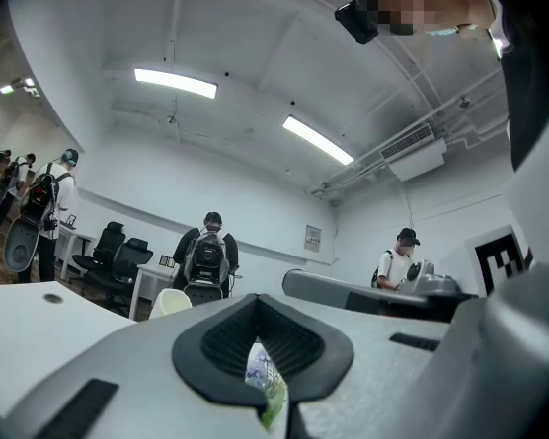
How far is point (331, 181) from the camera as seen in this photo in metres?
3.261

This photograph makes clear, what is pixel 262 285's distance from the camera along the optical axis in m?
2.618

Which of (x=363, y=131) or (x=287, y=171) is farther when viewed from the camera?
(x=287, y=171)

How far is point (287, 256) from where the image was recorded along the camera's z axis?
2979 mm

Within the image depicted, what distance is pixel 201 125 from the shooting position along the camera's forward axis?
231.5 cm

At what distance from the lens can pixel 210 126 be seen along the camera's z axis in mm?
2350

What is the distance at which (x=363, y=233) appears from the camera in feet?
9.654

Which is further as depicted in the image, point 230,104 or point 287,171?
point 287,171

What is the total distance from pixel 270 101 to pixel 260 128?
0.532m

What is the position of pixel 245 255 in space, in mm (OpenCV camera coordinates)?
(-522, 646, 2614)

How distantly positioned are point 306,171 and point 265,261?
2136 mm

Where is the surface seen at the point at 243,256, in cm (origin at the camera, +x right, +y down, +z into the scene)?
(-55.4, 67.9, 259.1)

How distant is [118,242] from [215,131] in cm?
256.1

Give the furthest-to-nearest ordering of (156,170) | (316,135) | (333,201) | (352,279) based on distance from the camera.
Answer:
(333,201) → (352,279) → (156,170) → (316,135)

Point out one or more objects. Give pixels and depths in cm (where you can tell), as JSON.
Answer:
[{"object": "flowers", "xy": [269, 389]}, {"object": "vase", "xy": [172, 303], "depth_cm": 16.5}]

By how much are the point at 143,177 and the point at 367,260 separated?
14.672 ft

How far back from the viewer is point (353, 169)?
9.188 feet

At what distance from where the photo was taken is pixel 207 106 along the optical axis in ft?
6.563
